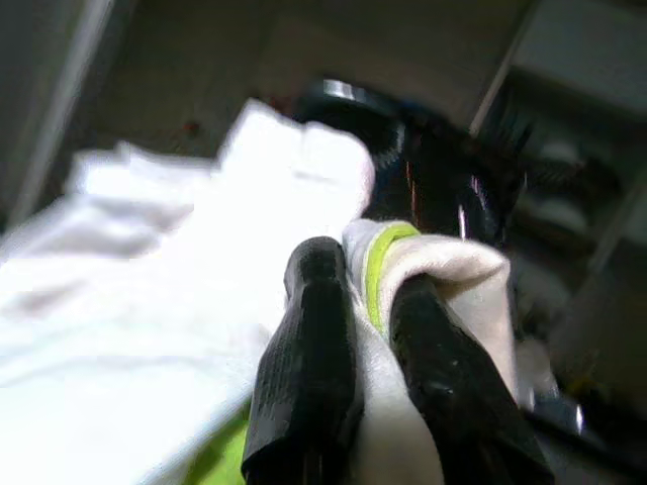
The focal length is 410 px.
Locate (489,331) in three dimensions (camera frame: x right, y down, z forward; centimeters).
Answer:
(3.4, 1.9, 8.3)

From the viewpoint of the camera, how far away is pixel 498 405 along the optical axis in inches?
2.26

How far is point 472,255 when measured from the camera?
0.256 ft

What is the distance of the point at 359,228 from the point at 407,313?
0.093 feet

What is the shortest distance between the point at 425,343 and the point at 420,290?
0.45 inches

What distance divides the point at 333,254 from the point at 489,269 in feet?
0.102

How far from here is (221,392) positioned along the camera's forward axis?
0.070 m

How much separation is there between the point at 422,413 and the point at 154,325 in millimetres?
61

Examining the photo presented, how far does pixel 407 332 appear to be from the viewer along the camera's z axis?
0.210 ft

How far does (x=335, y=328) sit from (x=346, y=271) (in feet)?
0.064

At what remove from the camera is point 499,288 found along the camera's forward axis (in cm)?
8.2

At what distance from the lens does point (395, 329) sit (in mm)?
66

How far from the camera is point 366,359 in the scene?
64 mm

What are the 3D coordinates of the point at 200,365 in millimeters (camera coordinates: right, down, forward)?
(-23, 24, 77)

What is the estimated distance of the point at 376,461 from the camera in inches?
2.18

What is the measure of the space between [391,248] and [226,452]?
0.045m

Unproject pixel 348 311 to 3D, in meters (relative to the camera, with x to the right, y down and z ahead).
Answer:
(0.004, 0.012, 0.067)

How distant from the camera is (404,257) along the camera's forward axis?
7.5cm
